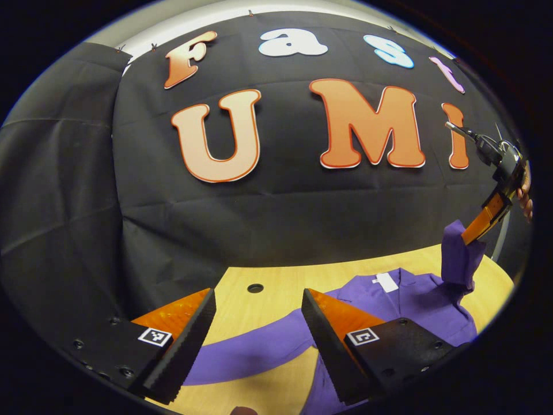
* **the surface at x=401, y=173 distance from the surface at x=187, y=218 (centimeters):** 43.8
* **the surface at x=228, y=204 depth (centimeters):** 33.7
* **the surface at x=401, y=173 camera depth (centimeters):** 27.4
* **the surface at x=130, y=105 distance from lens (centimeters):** 27.4
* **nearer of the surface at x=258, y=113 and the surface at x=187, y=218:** surface at x=258, y=113
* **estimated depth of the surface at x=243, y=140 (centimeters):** 28.8
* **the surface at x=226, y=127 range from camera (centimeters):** 28.5
